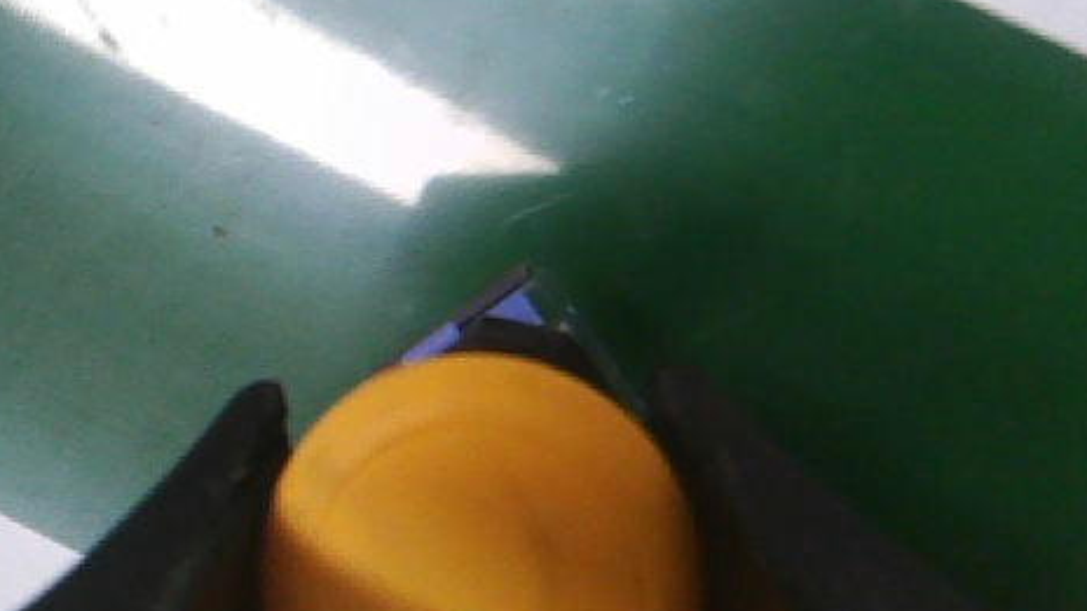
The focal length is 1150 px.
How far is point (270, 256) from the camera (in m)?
0.20
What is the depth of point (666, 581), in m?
0.09
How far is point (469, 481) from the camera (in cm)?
9.1
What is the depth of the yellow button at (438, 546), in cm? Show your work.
Physical size ~ 3.4 cm
Endpoints: (268, 546), (694, 546)
Size in the image = 694 - 268 = 426 px
Depth = focal length * physical size / size in the image = 1150 * 3.4 / 426 = 9.2 cm
